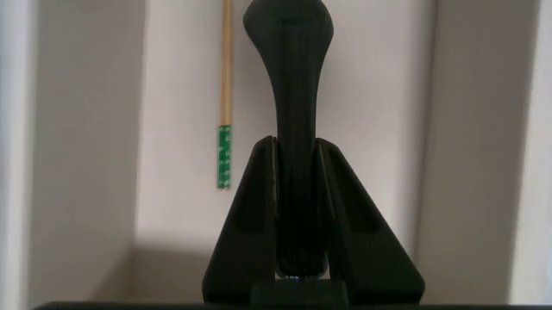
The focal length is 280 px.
Question: So how far away from us is point (122, 169) in this picture in inches? Roughly is fine.
Answer: 12 inches

Question: From the camera, how far is point (185, 82) in inches? Roughly is fine.
Answer: 14 inches

Question: Judging from the image, how far is point (222, 210) from the chopstick at (225, 95) in inches? Roughly is fine.
Answer: 6 inches

Question: Taking depth into account, what's the distance between point (122, 111) and point (389, 104) in inches? Roughly is fine.
Answer: 12 inches

